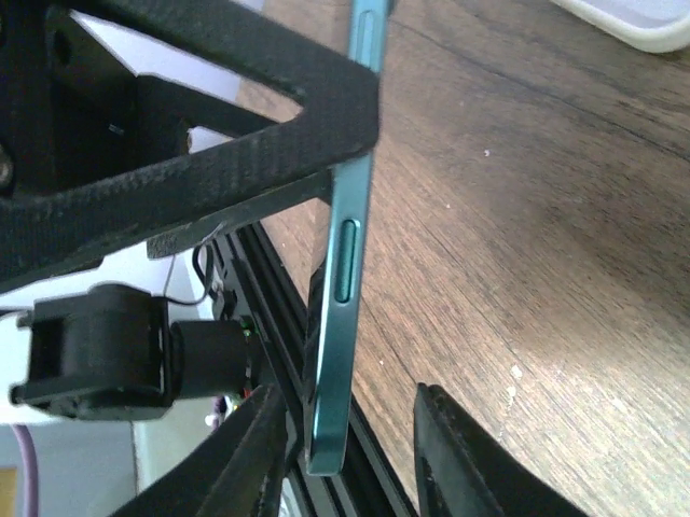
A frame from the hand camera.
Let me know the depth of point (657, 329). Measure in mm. 127
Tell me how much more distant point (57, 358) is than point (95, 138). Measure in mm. 125
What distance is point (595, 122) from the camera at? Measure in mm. 146
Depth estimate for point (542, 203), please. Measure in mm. 160
